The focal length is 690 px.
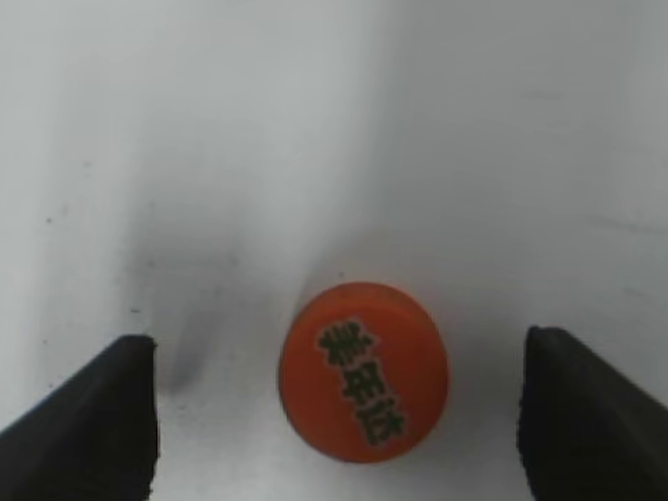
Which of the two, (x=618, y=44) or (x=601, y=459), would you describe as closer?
(x=601, y=459)

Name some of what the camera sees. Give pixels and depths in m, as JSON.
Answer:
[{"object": "table", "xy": [570, 99], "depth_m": 0.117}, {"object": "cap", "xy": [366, 370], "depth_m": 0.110}]

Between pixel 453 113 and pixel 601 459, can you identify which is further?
pixel 453 113

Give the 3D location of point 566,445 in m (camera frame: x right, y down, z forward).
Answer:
(0.033, 0.028, 0.100)

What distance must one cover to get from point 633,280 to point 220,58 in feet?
0.268

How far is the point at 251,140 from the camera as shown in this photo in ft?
0.400

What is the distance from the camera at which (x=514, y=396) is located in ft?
0.409

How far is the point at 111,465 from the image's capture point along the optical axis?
100 millimetres

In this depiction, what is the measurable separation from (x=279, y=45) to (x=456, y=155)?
0.036 m

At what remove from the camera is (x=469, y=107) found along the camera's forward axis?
0.388ft

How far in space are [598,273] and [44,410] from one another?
90 mm

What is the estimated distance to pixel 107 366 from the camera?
0.103 meters

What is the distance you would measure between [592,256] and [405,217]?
0.033 meters

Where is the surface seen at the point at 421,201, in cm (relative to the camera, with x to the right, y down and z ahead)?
(1.5, -0.9, 12.1)

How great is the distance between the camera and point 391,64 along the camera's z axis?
11.8cm

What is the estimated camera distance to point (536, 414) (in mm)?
111

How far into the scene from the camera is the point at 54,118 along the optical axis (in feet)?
0.408
